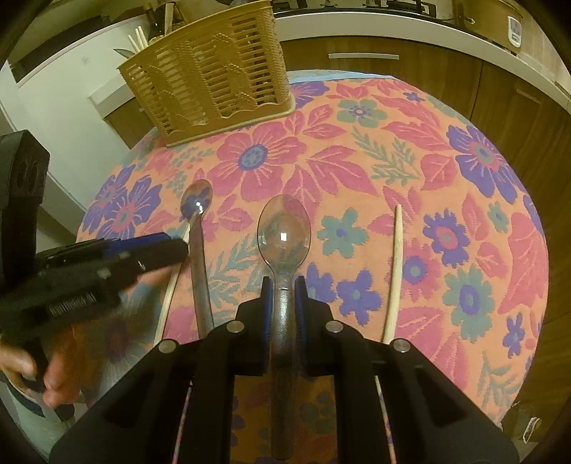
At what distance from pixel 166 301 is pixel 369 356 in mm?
146

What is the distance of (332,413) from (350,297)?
0.074 metres

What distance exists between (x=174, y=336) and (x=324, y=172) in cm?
17.6

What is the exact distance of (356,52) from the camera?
299mm

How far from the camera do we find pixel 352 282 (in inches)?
5.12

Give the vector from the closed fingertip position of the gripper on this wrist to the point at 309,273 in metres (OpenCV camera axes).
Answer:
(0.015, -0.010, 0.010)

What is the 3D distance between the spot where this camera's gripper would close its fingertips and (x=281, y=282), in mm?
7

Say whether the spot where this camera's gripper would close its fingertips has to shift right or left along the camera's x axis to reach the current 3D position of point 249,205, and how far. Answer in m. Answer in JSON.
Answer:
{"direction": "left", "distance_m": 0.029}

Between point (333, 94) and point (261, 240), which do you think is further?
point (333, 94)

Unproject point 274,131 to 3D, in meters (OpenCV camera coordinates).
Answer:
(-0.011, -0.109, 0.221)

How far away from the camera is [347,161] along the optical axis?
179 millimetres

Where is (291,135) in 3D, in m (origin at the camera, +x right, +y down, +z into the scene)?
(0.007, -0.101, 0.213)

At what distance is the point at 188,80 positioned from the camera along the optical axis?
18.0cm

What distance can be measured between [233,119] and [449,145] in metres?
0.247

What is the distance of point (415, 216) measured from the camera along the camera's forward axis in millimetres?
141

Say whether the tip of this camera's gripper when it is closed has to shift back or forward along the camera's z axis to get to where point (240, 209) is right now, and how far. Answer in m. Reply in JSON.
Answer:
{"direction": "forward", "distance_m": 0.047}

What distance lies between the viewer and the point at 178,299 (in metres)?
0.147

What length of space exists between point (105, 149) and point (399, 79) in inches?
30.94

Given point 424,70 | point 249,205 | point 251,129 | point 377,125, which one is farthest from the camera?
point 424,70

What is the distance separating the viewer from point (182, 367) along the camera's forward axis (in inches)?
2.47

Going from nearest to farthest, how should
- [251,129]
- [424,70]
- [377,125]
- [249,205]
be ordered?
[249,205] < [377,125] < [251,129] < [424,70]

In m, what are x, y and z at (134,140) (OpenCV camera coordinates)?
(-0.467, -0.285, 0.520)

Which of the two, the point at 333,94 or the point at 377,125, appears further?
the point at 333,94

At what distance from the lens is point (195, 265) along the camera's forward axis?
155 mm

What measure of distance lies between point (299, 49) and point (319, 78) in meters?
0.115

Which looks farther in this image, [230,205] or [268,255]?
[230,205]

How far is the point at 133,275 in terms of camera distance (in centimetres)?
10.4
